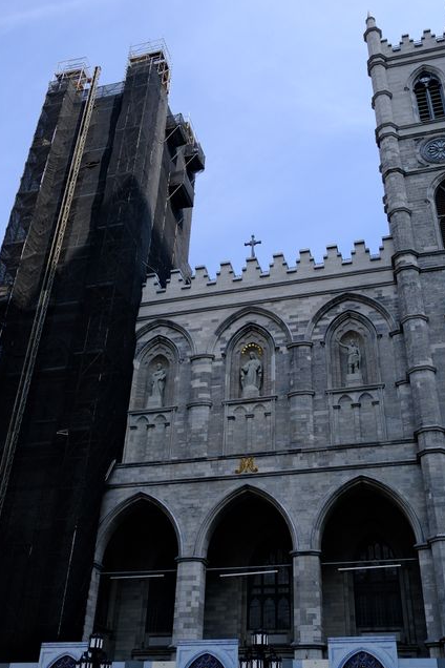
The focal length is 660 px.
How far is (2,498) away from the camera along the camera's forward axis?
82.4ft

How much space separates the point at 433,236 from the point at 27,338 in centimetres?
1794

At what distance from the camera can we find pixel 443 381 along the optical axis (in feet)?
79.0

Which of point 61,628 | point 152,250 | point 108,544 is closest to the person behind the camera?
point 61,628

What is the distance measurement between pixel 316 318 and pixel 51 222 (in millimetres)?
14142

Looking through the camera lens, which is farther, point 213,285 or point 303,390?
point 213,285

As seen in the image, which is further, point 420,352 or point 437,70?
point 437,70

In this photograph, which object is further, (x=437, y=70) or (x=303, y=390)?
(x=437, y=70)

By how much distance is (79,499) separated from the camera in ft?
78.3

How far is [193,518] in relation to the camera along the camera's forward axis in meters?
23.9

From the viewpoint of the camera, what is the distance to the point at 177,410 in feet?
89.1

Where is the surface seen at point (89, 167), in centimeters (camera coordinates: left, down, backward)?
(685, -858, -3515)

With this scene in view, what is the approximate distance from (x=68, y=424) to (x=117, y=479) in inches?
112

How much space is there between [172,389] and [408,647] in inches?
530

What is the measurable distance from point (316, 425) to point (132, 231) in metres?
13.1

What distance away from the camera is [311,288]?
28.5 meters

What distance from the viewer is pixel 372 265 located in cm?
2807

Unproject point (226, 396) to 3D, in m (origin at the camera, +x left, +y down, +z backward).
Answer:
(-0.15, 2.54, -26.78)

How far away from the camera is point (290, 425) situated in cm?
2504

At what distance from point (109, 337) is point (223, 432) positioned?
6231mm

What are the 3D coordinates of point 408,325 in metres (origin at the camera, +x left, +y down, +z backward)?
(-7.17, -0.34, -25.29)

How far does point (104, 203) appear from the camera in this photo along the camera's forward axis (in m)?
32.6

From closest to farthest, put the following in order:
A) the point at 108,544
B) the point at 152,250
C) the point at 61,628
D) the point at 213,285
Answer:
the point at 61,628 → the point at 108,544 → the point at 213,285 → the point at 152,250
